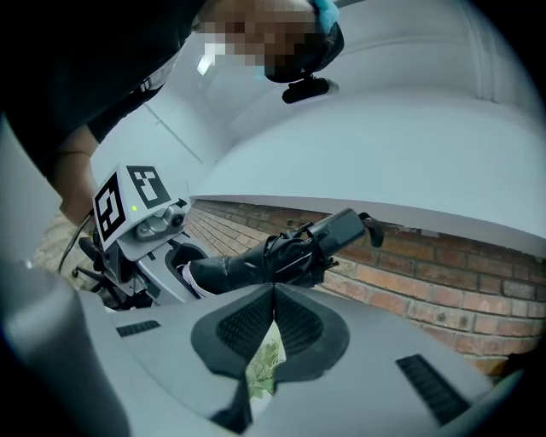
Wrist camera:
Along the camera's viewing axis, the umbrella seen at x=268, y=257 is 11.6 cm out.
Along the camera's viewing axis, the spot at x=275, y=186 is 62.5 cm out.
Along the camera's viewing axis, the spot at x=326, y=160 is 52.7 cm out.
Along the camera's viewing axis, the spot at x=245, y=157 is 132.2 cm out.
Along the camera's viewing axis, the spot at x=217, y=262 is 12.7 cm out.
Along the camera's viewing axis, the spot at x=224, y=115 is 220.5 cm out.
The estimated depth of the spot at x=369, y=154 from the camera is 40.5 cm.
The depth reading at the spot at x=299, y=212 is 62.3 cm.
